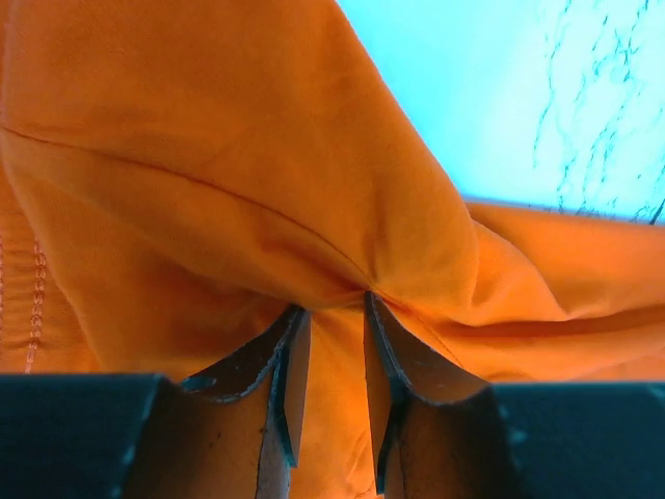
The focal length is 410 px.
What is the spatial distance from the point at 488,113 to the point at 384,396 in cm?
11.1

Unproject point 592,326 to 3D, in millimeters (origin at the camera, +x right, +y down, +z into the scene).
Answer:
(140, 42, 222)

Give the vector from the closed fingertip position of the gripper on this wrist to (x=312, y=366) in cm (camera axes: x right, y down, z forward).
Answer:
(-0.8, 2.6, 0.8)

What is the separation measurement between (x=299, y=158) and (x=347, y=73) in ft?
0.09

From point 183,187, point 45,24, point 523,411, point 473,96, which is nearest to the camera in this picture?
point 523,411

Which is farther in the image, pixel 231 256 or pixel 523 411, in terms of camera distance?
pixel 231 256

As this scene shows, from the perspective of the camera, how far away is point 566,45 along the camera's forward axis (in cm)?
14.6

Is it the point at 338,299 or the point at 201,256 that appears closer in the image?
the point at 201,256

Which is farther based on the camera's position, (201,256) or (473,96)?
(473,96)

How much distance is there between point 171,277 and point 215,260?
0.047 ft

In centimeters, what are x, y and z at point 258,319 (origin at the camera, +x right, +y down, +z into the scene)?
(-2.7, 2.3, 13.8)

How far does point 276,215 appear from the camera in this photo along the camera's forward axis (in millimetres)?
126

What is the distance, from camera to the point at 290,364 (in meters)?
0.10

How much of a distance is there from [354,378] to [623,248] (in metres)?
0.16

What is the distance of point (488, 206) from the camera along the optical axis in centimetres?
16.5

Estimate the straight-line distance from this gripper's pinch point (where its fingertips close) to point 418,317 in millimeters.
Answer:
39

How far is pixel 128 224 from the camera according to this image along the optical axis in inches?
4.35

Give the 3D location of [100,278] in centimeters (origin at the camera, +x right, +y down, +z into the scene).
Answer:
(-6.7, 0.8, 11.3)

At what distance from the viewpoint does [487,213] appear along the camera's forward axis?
0.543 ft

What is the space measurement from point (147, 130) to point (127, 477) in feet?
0.31

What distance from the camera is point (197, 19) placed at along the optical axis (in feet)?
0.32

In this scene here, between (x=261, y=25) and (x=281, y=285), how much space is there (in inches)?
2.93

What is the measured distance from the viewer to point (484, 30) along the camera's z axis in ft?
0.43

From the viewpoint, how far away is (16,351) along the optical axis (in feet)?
0.39

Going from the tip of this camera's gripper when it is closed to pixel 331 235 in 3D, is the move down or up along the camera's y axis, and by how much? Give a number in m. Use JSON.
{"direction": "up", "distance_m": 0.024}

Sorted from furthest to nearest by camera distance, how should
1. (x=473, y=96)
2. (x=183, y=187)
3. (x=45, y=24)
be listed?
(x=473, y=96)
(x=183, y=187)
(x=45, y=24)

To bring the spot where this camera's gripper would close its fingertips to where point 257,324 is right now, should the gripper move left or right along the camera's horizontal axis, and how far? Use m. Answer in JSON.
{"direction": "left", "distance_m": 0.026}
